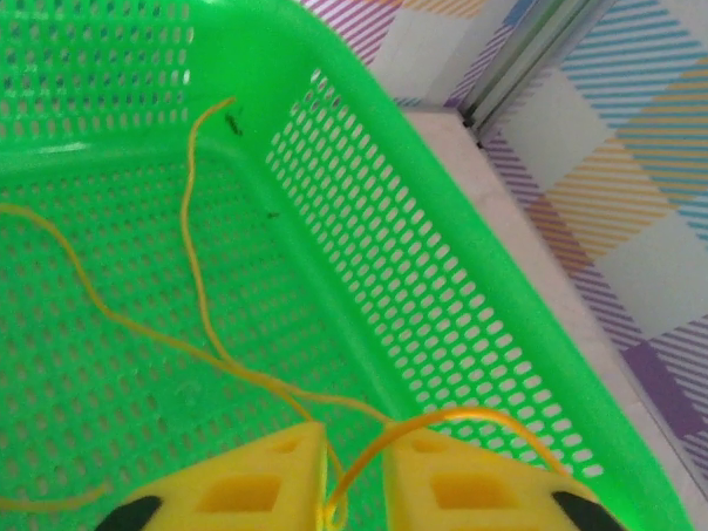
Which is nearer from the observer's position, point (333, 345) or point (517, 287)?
point (517, 287)

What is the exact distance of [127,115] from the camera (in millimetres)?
257

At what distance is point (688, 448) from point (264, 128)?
1.505 feet

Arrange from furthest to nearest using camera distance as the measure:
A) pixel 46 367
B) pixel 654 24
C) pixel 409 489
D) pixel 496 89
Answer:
pixel 496 89 → pixel 654 24 → pixel 46 367 → pixel 409 489

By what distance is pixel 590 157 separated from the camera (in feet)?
1.45

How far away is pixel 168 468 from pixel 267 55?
21.7 centimetres

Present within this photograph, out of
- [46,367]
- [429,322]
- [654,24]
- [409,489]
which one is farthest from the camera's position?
[654,24]

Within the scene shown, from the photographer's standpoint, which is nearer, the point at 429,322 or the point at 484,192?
the point at 429,322

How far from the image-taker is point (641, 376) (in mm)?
437

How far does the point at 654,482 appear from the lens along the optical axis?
183mm

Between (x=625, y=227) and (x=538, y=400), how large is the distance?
0.974 ft

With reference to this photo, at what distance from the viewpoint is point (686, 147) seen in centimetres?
37.9

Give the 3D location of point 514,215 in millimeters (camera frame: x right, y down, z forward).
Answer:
(143, -45, 413)

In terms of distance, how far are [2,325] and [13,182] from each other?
0.08 meters

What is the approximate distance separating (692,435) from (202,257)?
1.472 ft

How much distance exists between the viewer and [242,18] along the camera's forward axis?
0.24 metres

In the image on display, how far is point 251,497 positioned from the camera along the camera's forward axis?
72 millimetres

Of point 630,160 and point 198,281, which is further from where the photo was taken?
point 630,160

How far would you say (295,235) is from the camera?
0.28 m

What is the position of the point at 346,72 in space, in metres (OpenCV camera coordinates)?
(-0.004, -0.102, 0.244)

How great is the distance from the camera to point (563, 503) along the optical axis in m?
0.06

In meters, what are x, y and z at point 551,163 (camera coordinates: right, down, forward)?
(0.203, -0.105, 0.474)

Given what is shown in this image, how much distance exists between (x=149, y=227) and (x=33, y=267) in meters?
0.06
